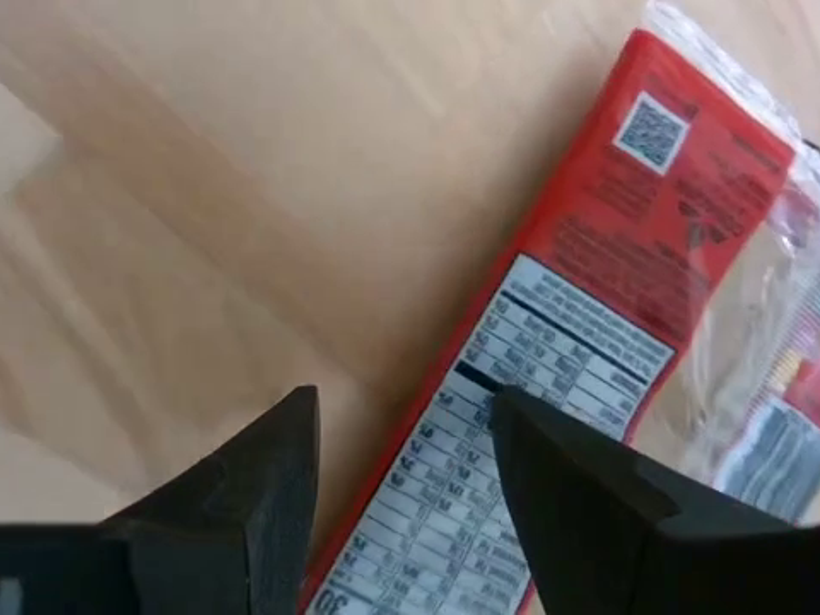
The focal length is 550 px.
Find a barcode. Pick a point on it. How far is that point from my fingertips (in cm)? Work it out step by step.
Where the fingertips would meet: pixel (412, 405), depth ~ 10.9 cm
Barcode: pixel (650, 137), depth ~ 10.4 cm
Forward = object depth - fingertip depth = 10.4 - 10.9 = -0.5 cm
Right of the fingertips ~ 4.5 cm
Down from the fingertips ~ -5.2 cm
Straight-line distance = sqrt(forward**2 + right**2 + down**2) = sqrt((-0.5)**2 + 4.5**2 + (-5.2)**2) = 6.9 cm
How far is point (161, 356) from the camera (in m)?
0.105
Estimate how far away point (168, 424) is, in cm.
10.9
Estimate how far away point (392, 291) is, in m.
0.117
